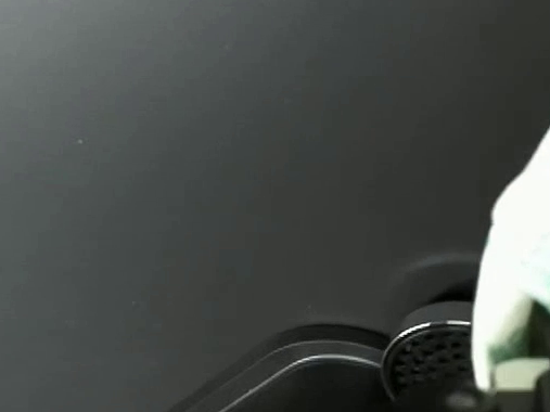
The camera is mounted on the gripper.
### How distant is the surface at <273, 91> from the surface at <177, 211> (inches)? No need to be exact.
approximately 4 in

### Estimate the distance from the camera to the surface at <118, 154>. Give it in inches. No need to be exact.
approximately 17 in

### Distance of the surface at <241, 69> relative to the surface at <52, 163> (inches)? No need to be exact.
approximately 5 in

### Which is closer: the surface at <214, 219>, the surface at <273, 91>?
the surface at <273, 91>

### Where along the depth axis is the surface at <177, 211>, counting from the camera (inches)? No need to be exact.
approximately 17 in

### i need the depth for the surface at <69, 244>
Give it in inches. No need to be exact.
approximately 19 in

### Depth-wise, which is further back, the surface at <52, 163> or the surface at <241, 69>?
the surface at <52, 163>

